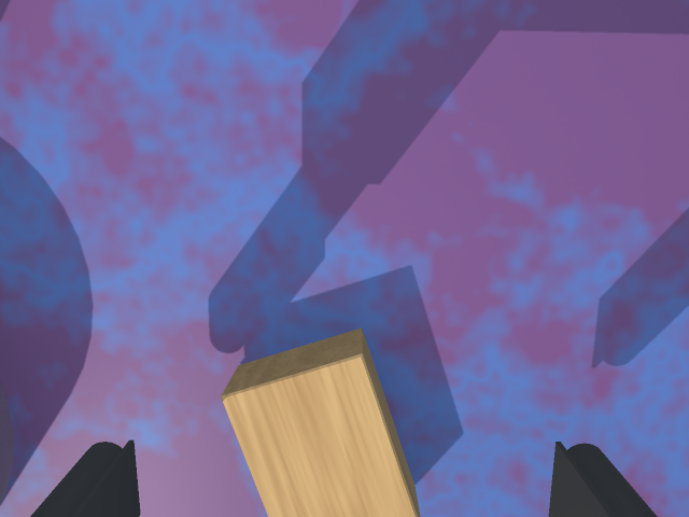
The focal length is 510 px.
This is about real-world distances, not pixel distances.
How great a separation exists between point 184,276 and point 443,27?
9.9cm

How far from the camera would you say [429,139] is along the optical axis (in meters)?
0.141

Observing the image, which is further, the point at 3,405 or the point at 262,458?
the point at 3,405

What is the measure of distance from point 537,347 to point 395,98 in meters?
0.082

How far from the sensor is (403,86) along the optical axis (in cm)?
13.8

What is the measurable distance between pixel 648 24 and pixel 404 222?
81mm

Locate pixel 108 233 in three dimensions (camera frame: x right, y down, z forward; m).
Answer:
(-0.068, -0.007, 0.148)

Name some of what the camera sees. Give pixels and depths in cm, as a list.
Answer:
- block (321, 432): 13.4 cm

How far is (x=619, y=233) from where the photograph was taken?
0.473 feet

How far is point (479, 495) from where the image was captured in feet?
0.527

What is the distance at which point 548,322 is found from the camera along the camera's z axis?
0.150m

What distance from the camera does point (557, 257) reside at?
146mm

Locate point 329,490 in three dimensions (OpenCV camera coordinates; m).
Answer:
(-0.004, 0.062, 0.138)

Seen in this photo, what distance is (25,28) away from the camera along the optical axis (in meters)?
0.138

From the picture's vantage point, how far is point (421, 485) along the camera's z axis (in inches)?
6.32
